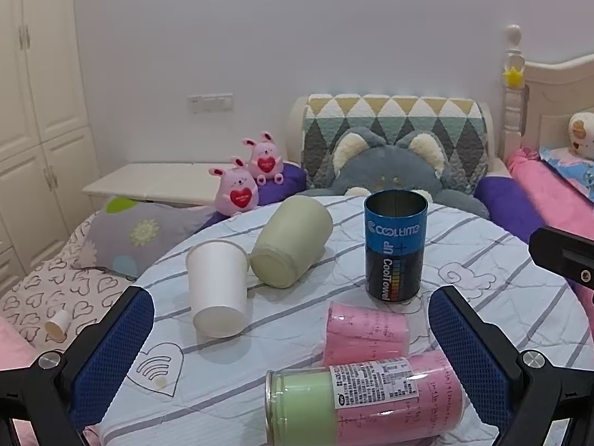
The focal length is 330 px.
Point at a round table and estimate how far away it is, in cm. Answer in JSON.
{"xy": [513, 313], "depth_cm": 28.2}
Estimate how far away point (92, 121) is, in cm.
180.6
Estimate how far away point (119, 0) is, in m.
1.41
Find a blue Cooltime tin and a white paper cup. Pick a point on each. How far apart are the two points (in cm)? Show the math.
Blue Cooltime tin: at (395, 251), depth ~ 30.9 cm
White paper cup: at (217, 290), depth ~ 30.5 cm
Gap in the image plane ~ 17.6 cm
Depth gap = 30.9 - 30.5 = 0.4 cm
Straight-line distance = sqrt(gap in the image plane**2 + depth gap**2) = sqrt(17.6**2 + 0.4**2) = 17.6 cm
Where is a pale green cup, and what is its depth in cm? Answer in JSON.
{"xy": [291, 241], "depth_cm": 37.3}
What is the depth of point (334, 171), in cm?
108.4
